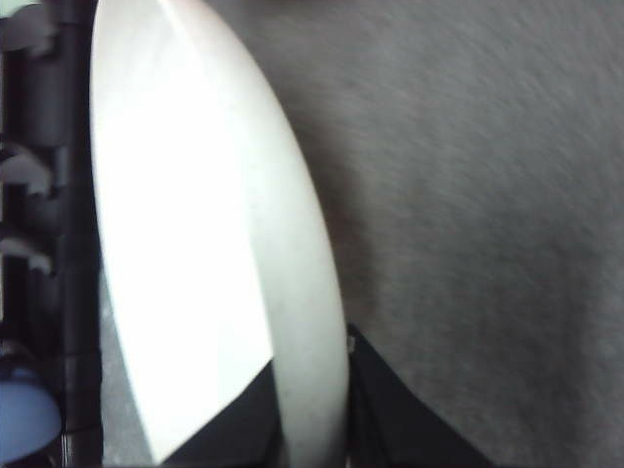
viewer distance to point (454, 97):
0.135 m
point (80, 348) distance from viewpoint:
0.288 m
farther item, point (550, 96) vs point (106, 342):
point (106, 342)
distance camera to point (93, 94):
0.212 m
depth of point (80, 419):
0.291 m
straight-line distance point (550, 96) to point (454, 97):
0.027 m
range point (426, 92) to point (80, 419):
0.287 m
